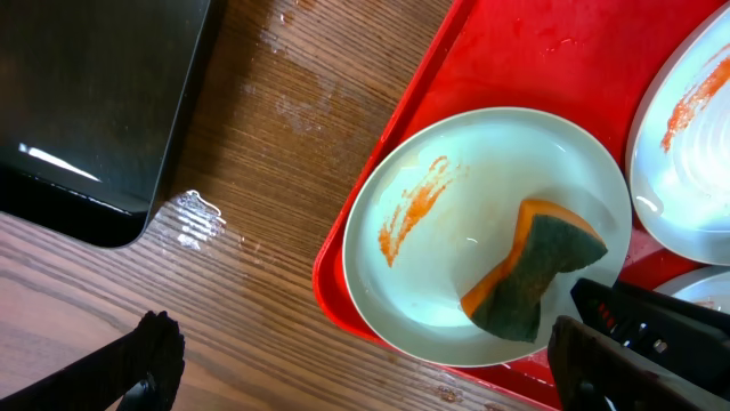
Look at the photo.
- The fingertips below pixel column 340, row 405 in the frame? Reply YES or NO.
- NO
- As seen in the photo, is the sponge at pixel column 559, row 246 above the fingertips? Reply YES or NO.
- YES
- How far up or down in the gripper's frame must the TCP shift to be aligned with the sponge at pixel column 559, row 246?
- 4.5 centimeters down
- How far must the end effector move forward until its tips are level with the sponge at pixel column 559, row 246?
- approx. 11.6 centimeters
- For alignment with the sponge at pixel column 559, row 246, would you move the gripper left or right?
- right
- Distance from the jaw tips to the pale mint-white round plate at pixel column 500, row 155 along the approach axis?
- approx. 15.2 centimeters
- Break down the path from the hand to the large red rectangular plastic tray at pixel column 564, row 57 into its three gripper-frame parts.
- 11.6 centimeters to the right, then 5.6 centimeters up, then 16.0 centimeters forward
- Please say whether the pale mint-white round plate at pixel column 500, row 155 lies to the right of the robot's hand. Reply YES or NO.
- YES
